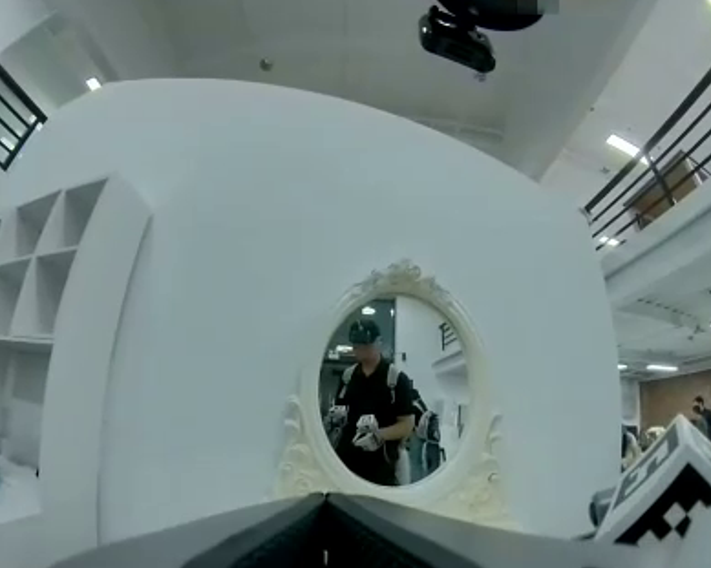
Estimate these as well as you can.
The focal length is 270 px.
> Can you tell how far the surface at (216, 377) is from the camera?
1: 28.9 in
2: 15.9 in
1: 28.9 in
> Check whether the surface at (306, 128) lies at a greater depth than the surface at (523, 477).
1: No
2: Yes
2: Yes
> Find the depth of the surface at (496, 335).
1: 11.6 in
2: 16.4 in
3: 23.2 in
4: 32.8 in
4: 32.8 in
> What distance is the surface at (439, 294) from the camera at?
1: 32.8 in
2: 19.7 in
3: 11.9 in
1: 32.8 in
